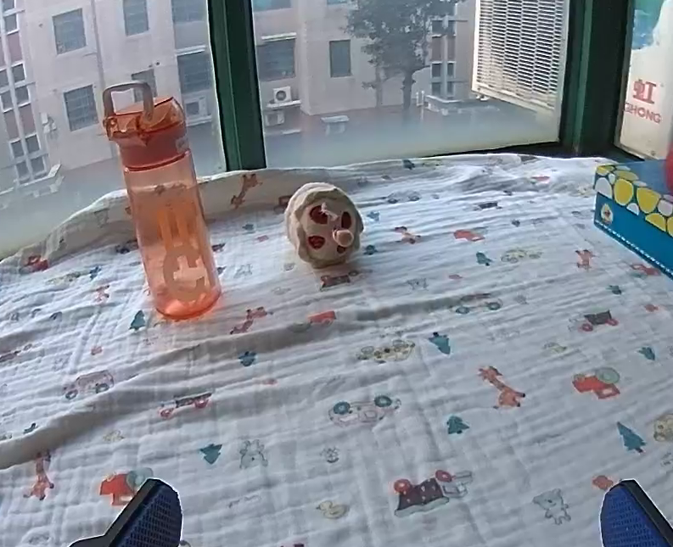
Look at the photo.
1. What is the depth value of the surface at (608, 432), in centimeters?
Roughly 33.3 cm.
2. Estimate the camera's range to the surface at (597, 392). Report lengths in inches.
Roughly 14.6 in.
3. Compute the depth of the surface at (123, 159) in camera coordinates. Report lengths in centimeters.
Roughly 44.0 cm.
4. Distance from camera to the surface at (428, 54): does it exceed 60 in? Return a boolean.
False
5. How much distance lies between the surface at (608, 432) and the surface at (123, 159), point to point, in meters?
Roughly 0.460 m.
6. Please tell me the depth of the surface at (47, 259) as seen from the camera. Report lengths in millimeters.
Roughly 652 mm.
